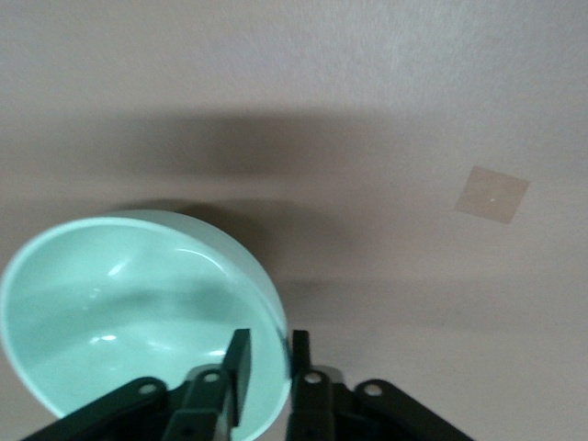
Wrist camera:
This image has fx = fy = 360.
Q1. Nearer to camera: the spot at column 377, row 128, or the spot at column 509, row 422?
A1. The spot at column 377, row 128.

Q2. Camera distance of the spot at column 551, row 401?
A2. ~8.6 in.

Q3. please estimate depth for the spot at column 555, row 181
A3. ~6.7 in.

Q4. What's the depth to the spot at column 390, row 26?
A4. ~6.0 in.

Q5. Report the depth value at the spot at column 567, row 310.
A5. ~7.7 in.

